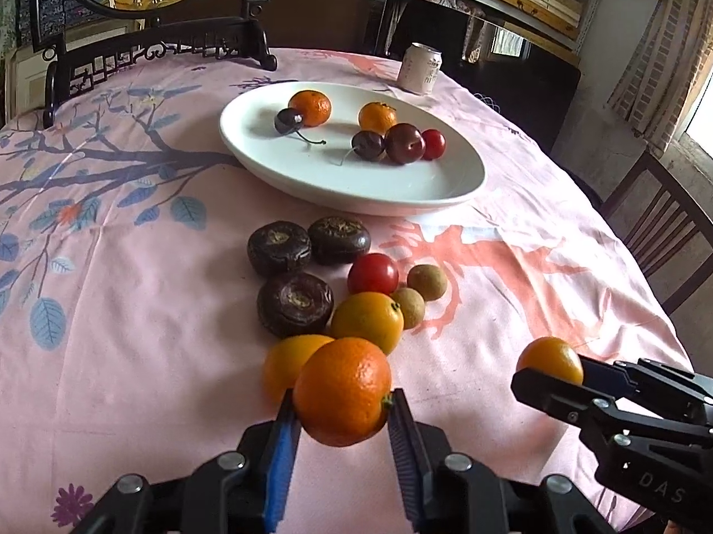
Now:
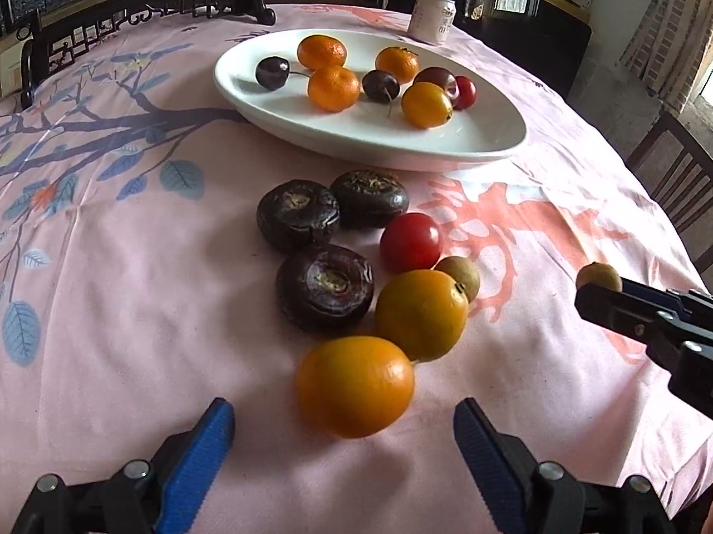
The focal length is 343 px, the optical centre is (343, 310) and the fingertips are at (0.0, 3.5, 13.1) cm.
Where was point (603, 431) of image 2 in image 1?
[533, 435]
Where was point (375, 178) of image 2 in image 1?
[344, 224]
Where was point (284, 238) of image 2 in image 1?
[266, 265]
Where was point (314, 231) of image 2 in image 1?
[289, 261]
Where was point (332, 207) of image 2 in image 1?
[305, 244]
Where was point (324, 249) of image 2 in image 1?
[296, 275]
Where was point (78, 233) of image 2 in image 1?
[100, 249]
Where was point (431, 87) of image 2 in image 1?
[398, 141]
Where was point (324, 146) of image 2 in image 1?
[305, 194]
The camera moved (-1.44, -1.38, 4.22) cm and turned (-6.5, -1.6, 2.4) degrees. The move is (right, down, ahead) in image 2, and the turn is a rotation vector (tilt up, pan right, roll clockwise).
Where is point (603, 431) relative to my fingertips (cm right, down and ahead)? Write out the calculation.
Same point in image 1: (533, 435)
Lens distortion: too large to triangulate
Depth ≈ 13.3 cm
Right of the camera ≈ 13.7 cm
Down from the camera ≈ 6.4 cm
Offset = (right, down, depth) − fingertips = (13.7, 6.4, 13.3) − (0.0, 3.5, 13.1) = (13.7, 2.9, 0.2) cm
Would closing now pinch that exact spot? no
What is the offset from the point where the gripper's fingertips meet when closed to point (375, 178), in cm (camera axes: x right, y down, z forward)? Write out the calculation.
Same point in image 1: (344, 224)
Lens distortion: too large to triangulate
Depth ≈ 16.7 cm
Right of the camera ≈ 1.7 cm
Down from the camera ≈ -6.8 cm
Offset = (right, down, depth) − fingertips = (1.7, -6.8, 16.7) − (0.0, 3.5, 13.1) = (1.7, -10.3, 3.6) cm
Would closing now pinch that exact spot? no
